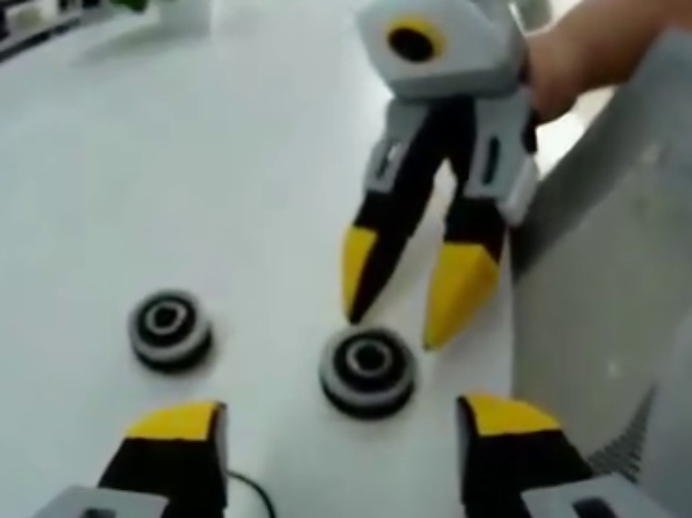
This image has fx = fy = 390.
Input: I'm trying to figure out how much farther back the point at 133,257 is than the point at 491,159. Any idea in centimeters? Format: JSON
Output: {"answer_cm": 5.5}
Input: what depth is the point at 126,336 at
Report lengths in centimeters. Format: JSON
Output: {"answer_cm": 18.4}
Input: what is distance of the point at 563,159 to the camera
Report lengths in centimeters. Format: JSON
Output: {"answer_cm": 24.4}
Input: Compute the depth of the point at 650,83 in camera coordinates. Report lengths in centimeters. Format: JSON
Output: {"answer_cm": 17.1}
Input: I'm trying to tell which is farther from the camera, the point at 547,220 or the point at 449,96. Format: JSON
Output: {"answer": "point at 547,220"}
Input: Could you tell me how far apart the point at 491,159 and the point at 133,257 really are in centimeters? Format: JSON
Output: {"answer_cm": 21.6}
